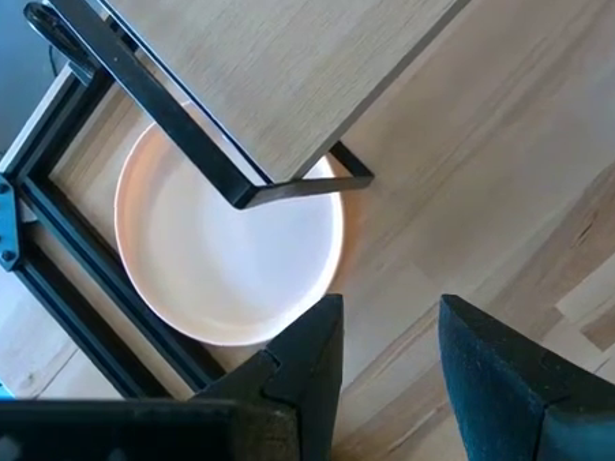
Input: how much behind the surface at 411,434 is the surface at 92,117
1. 0.073 m
2. 0.039 m
Output: 1.
Input: Let me know the depth of the peach plate @ 231,248.
1. 0.091 m
2. 0.707 m
3. 0.357 m
4. 0.181 m
Output: 3.
Input: Where along the depth axis is the surface at 472,59, counting from the camera?
1. 0.063 m
2. 0.135 m
3. 0.288 m
Output: 3.
Input: Give me the depth of the surface at 364,304.
1. 0.594 m
2. 0.324 m
Output: 2.
Input: the depth at the surface at 115,276?
1. 0.236 m
2. 0.378 m
3. 0.147 m
Output: 2.
Input: I'm trying to figure out if the surface at 471,353 or the surface at 153,102 is closer to the camera. Which?
1. the surface at 153,102
2. the surface at 471,353
Output: 2.
Input: Taking depth into account, what's the distance between the peach plate @ 231,248 and the surface at 364,304?
1. 0.055 m
2. 0.026 m
3. 0.115 m
4. 0.013 m
Output: 3.
